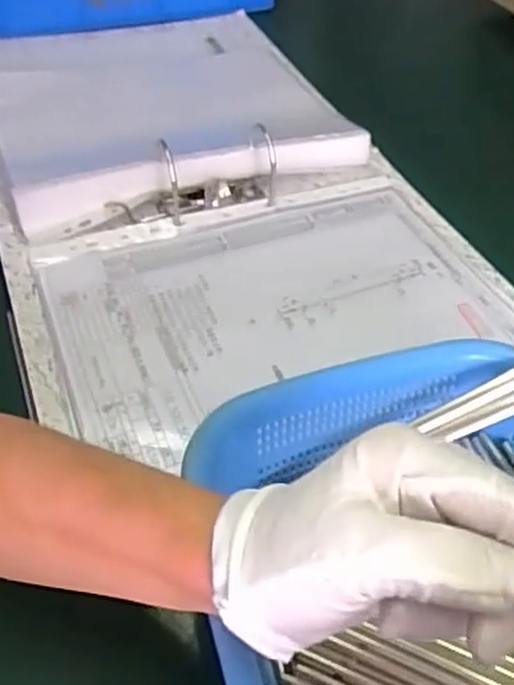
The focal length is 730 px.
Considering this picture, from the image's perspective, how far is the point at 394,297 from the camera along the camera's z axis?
528 mm

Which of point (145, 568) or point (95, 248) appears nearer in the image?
point (145, 568)

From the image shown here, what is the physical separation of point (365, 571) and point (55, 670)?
0.731 ft

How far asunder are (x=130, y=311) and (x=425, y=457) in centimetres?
30.9

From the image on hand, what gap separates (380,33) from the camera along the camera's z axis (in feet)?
3.50

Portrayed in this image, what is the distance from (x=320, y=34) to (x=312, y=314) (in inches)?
29.65

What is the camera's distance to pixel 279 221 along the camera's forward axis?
576 mm

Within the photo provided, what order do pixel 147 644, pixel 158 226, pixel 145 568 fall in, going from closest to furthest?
1. pixel 145 568
2. pixel 147 644
3. pixel 158 226

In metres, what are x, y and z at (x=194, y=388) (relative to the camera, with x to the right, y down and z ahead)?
(-0.038, 0.028, 0.460)

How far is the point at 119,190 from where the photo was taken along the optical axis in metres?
0.56

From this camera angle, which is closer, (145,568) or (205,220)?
(145,568)

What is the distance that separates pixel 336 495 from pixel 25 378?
0.961ft

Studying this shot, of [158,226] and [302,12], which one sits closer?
[158,226]

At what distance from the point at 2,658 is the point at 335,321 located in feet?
0.90

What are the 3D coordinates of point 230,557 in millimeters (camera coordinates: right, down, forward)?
(-8, 69, 246)

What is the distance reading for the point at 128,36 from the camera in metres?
0.78

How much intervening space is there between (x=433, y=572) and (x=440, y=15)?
1002 mm

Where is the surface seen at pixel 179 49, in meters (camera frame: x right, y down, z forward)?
(-0.086, -0.322, 0.778)

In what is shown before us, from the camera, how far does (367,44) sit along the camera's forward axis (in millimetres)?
1078

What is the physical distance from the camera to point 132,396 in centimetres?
44.6

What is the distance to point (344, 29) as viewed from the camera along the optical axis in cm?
107.7

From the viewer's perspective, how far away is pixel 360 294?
0.52 metres

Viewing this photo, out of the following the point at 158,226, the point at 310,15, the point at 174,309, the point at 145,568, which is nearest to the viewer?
the point at 145,568
